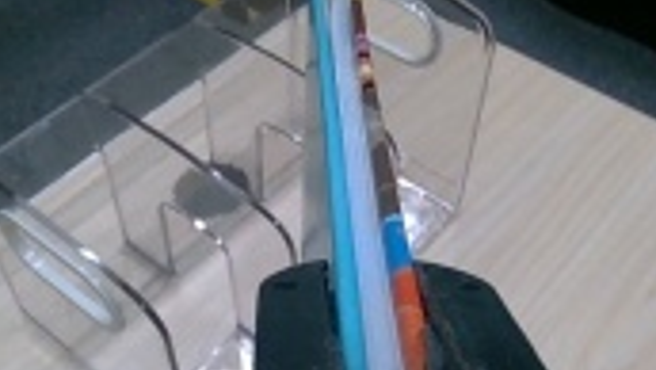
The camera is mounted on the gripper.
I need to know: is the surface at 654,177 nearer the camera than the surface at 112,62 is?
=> Yes
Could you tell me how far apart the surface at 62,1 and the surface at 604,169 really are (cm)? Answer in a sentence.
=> It's about 143.1 centimeters.
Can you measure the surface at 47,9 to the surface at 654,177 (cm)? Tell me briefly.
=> About 145.0 centimeters.
